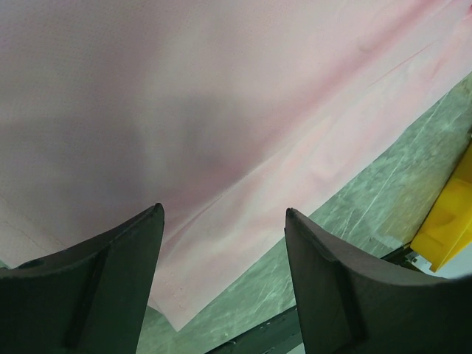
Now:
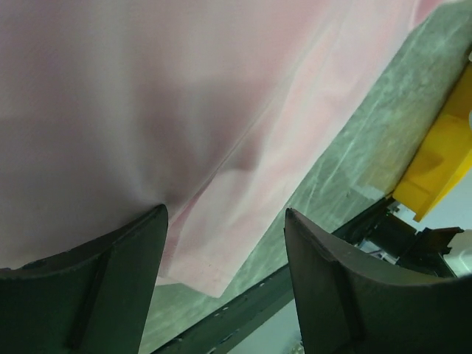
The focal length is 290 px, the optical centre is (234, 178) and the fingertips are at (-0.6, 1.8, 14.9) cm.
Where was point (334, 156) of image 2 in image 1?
[361, 207]
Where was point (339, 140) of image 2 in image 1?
[366, 194]
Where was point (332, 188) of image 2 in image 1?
[358, 232]
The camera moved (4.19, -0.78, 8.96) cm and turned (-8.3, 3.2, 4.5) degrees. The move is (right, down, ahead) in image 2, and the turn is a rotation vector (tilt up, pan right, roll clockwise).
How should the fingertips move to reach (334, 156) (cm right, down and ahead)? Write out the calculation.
In image 1: (361, 207)
Lens distortion: small
With the camera's turn undone = (361, 207) rotated by (8.3, -3.2, -4.5) degrees = (342, 156)
Parallax in x = 342 - 334 = 8 px, too small to triangulate
Depth by eye ~ 26.4 cm
Right of the camera = (x - centre x) * depth / focal length = (334 - 234) * 26.4 / 290 = 9.1 cm
Down from the camera = (y - centre y) * depth / focal length = (156 - 178) * 26.4 / 290 = -2.0 cm
From the fingertips = (right, down, depth) - fingertips = (9.1, -2.0, 26.4) - (-0.6, 1.8, 14.9) = (9.7, -3.8, 11.5) cm
Between the fingers? no
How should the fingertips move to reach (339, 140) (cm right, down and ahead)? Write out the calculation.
In image 1: (366, 194)
Lens distortion: small
With the camera's turn undone = (366, 194) rotated by (8.3, -3.2, -4.5) degrees = (347, 142)
Parallax in x = 347 - 339 = 8 px, too small to triangulate
Depth by eye ~ 25.2 cm
Right of the camera = (x - centre x) * depth / focal length = (339 - 234) * 25.2 / 290 = 9.1 cm
Down from the camera = (y - centre y) * depth / focal length = (140 - 178) * 25.2 / 290 = -3.3 cm
From the fingertips = (right, down, depth) - fingertips = (9.1, -3.3, 25.2) - (-0.6, 1.8, 14.9) = (9.7, -5.1, 10.3) cm
Between the fingers? no
